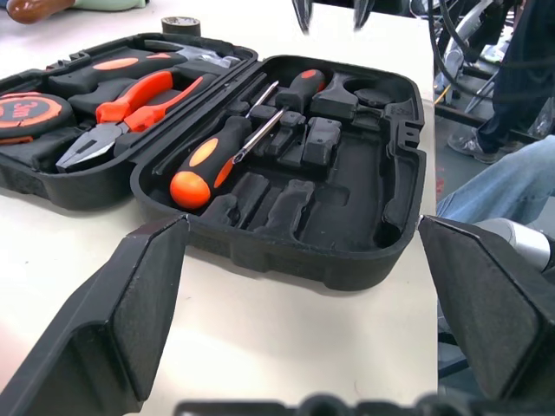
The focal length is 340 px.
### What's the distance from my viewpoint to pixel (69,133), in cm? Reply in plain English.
Pixel (69,133) lies at roughly 20.5 cm from the camera.

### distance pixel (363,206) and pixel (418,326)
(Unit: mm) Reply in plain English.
The direct distance between pixel (363,206) and pixel (418,326) works out to 73 mm.

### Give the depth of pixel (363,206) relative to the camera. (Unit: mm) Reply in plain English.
From the lens, pixel (363,206) is about 194 mm away.

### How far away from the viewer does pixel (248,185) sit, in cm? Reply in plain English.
Pixel (248,185) is at a depth of 18.7 cm.

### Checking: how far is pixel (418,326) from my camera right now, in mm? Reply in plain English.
Seen from the camera, pixel (418,326) lies at a depth of 142 mm.

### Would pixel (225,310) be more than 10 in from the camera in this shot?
No

